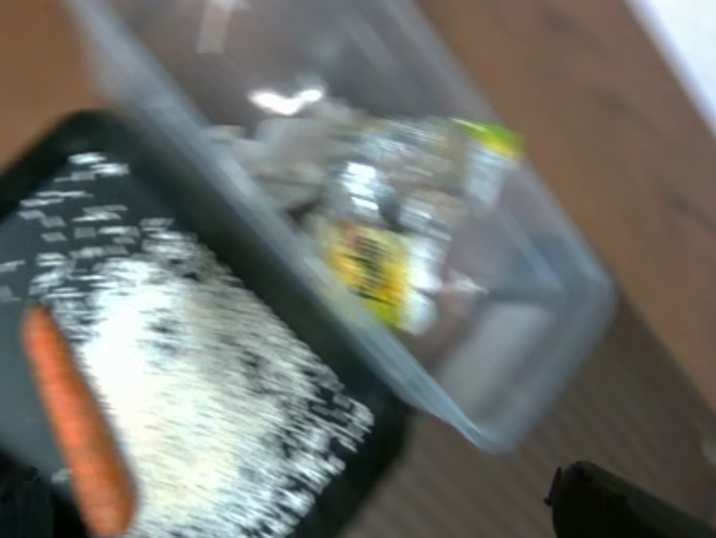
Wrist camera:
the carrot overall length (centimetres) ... 13.0
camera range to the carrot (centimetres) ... 28.5
